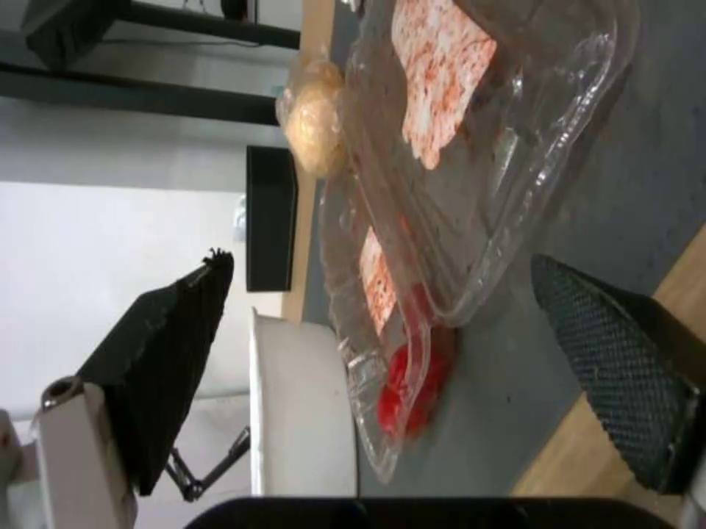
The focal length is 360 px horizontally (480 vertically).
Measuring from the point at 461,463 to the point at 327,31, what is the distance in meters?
0.404

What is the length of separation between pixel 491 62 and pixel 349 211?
0.574ft

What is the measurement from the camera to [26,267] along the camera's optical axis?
750mm

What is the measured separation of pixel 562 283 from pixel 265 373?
0.263 meters

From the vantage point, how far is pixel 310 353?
0.359 meters

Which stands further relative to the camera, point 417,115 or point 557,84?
point 417,115

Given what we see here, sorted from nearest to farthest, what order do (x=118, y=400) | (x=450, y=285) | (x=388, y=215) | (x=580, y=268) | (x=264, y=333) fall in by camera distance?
(x=118, y=400), (x=580, y=268), (x=450, y=285), (x=388, y=215), (x=264, y=333)

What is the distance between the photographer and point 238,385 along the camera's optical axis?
1.095 m

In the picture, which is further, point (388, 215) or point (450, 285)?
point (388, 215)

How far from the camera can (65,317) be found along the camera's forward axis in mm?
833

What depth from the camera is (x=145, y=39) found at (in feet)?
3.566

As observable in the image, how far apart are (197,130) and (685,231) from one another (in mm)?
983

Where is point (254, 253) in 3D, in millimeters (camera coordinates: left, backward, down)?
(199, -731, -10)

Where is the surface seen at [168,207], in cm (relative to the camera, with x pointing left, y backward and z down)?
(39.7, -77.1, -8.5)

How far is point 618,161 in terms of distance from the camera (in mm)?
105

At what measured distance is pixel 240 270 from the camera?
877 mm

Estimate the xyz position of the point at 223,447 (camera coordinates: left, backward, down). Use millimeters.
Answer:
(393, -1089, 431)

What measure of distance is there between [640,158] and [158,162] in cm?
88.2

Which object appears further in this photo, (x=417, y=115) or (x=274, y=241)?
(x=274, y=241)

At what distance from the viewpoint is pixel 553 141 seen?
0.417ft

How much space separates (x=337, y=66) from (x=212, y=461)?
0.992 m

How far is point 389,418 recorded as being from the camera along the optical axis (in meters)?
0.204

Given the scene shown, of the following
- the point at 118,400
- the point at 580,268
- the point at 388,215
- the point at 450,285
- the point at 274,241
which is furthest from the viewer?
the point at 274,241
